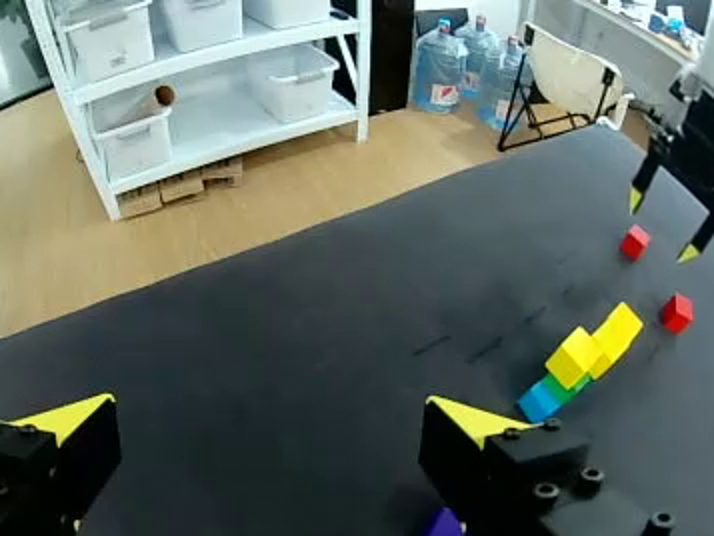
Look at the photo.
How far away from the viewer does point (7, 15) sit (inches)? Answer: Around 63.6in
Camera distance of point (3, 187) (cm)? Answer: Around 151.9cm
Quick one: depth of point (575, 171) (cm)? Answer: Around 58.9cm
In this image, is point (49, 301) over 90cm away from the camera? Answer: Yes
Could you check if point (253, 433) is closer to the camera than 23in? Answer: Yes
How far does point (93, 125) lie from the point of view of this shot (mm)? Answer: Around 1254mm
